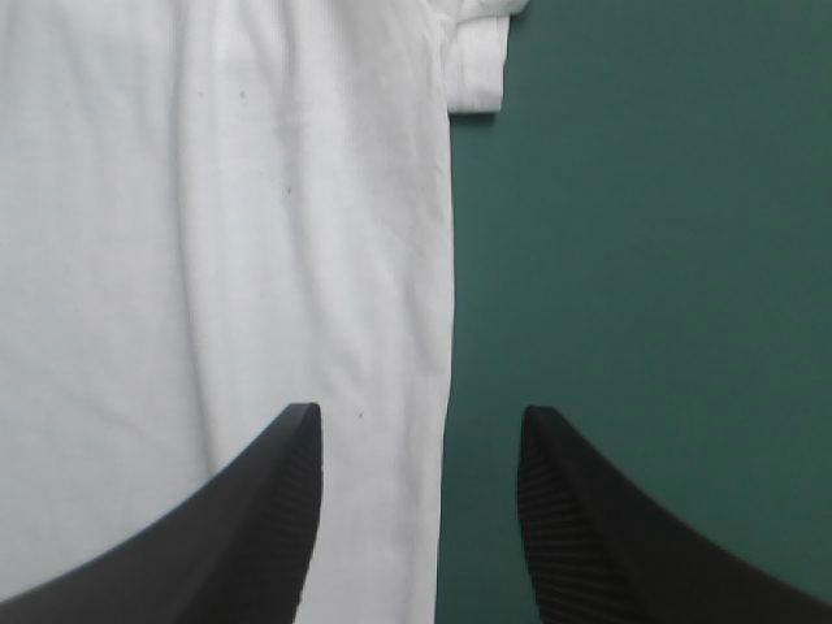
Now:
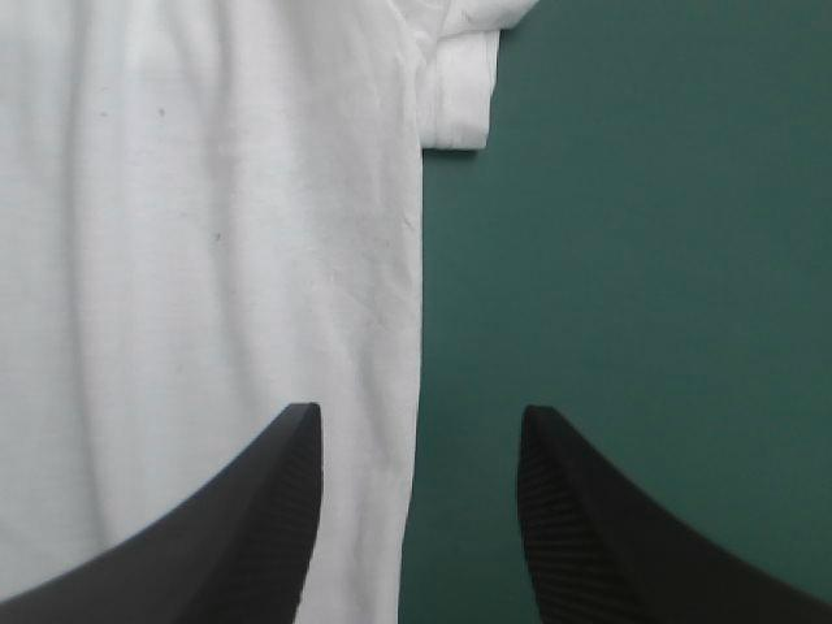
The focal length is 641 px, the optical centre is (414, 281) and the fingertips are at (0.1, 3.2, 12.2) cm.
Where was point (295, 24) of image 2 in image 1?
[344, 17]
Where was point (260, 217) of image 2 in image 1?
[322, 174]
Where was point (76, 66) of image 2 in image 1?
[177, 61]
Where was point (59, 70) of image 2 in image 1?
[164, 65]
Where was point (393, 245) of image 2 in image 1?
[427, 189]
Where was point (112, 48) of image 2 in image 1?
[204, 47]
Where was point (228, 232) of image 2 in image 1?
[296, 185]
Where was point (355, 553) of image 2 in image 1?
[404, 443]
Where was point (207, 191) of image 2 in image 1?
[279, 154]
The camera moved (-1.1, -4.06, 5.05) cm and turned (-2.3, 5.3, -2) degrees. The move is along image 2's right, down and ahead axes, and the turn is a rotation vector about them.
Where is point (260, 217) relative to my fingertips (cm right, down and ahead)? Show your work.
In image 1: (322, 174)
Lens distortion: small
With the camera's turn undone = (322, 174) rotated by (2.3, -5.3, 2) degrees = (264, 141)
Parallax in y = 141 - 217 = -76 px
Pixels from centre = 141 - 281 = -140 px
Depth = (focal length * move down - pixels from centre * move ahead) / parallax = (641 * (-4.06) - (-140) * 5.05) / (-76) = (-2602.46 - (-707)) / (-76) = -1895.46 / (-76) = 24.9 cm
Right of the camera = (x - centre x) * depth / focal length = (260 - 414) * 24.9 / 641 = -6.0 cm
Down from the camera = (y - centre y) * depth / focal length = (217 - 281) * 24.9 / 641 = -2.5 cm
From the fingertips = (right, down, depth) - fingertips = (-6.0, -2.5, 24.9) - (0.1, 3.2, 12.2) = (-6.1, -5.7, 12.7) cm
Between the fingers? no
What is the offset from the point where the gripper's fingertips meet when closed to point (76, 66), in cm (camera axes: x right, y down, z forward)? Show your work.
In image 1: (177, 61)
Lens distortion: small
With the camera's turn undone = (177, 61) rotated by (2.3, -5.3, 2) degrees = (112, 13)
Parallax in y = 13 - 66 = -53 px
Pixels from centre = 13 - 281 = -268 px
Depth = (focal length * move down - pixels from centre * move ahead) / parallax = (641 * (-4.06) - (-268) * 5.05) / (-53) = (-2602.46 - (-1353.4)) / (-53) = -1249.06 / (-53) = 23.6 cm
Right of the camera ~ -12.3 cm
Down from the camera ~ -7.8 cm
From the fingertips = (right, down, depth) - fingertips = (-12.3, -7.8, 23.6) - (0.1, 3.2, 12.2) = (-12.4, -11.0, 11.4) cm
Between the fingers? no
